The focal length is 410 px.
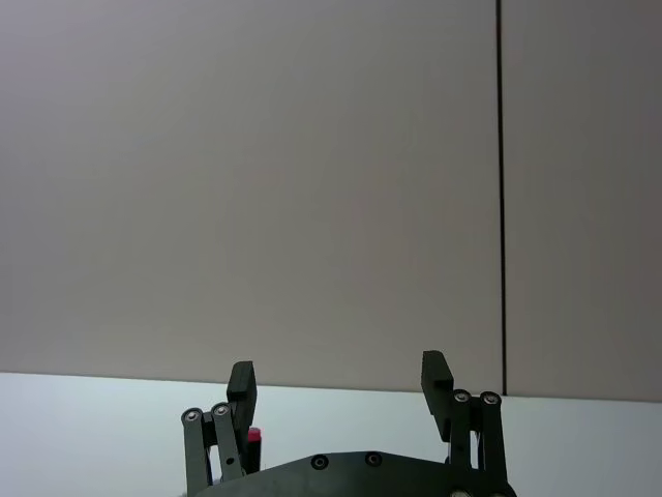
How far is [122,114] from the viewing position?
1.564 ft

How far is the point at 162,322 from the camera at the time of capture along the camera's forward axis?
574 mm

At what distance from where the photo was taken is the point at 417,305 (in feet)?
1.522

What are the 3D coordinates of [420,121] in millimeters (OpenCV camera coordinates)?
(89, -124, 395)

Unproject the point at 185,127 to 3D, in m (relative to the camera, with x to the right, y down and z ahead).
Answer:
(-0.163, -0.138, 0.462)

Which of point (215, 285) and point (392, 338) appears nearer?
point (392, 338)

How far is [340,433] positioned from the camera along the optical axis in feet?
1.498

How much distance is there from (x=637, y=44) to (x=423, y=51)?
0.560 ft

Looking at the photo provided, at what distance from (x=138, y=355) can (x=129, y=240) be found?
0.614ft

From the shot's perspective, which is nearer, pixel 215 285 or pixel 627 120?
pixel 627 120

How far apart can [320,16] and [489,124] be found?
191 mm

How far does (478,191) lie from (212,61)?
306 millimetres

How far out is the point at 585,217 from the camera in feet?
1.264

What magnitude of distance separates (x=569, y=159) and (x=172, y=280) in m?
0.480

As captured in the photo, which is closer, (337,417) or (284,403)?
(337,417)

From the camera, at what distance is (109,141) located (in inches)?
19.46

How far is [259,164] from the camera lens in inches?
17.87

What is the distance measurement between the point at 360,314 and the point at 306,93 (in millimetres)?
254

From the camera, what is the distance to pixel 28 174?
0.545 metres

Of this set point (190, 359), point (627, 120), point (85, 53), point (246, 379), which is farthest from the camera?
point (190, 359)

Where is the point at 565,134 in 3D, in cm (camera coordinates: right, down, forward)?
(21.4, -10.4, 36.6)

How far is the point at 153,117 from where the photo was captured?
0.468 m

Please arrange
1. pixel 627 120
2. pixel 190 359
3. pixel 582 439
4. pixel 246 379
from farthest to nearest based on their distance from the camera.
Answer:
pixel 190 359, pixel 582 439, pixel 627 120, pixel 246 379
